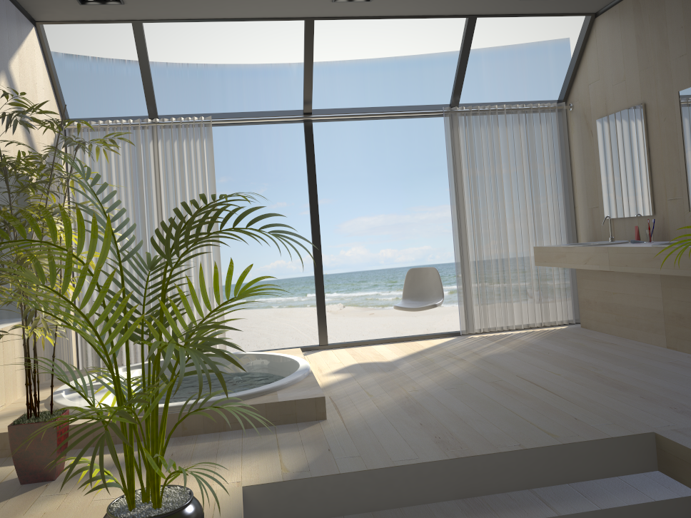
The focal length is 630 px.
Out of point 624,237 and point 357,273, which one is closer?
point 624,237

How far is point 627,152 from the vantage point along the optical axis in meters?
5.06

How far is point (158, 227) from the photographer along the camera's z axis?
5.37 meters

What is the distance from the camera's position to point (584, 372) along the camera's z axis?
413 centimetres

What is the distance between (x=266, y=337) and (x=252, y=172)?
4.13 m

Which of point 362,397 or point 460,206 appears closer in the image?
point 362,397

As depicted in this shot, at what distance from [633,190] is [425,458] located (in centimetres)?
330

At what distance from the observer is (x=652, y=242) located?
4665 millimetres

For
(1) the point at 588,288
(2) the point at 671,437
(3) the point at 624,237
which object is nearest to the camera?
(2) the point at 671,437

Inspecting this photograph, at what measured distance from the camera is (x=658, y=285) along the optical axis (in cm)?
467

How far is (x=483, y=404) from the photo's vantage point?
3555 mm

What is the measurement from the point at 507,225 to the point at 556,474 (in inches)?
131

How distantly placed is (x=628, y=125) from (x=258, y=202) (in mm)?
11605

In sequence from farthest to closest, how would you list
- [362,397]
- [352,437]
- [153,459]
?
[362,397] > [352,437] > [153,459]

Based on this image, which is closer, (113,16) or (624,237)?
(113,16)

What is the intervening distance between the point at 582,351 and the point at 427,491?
2.51m

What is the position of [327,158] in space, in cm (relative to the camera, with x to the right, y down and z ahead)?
(-46, -257, 1593)

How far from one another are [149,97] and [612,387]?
13.5 feet

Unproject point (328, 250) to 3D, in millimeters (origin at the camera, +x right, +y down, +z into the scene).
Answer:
(-424, -213, 15993)

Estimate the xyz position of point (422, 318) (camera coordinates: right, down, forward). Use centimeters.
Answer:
(194, 149, 1606)

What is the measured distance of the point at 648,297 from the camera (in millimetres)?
4808

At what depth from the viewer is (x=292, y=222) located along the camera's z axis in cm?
1587

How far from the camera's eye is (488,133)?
19.0 ft
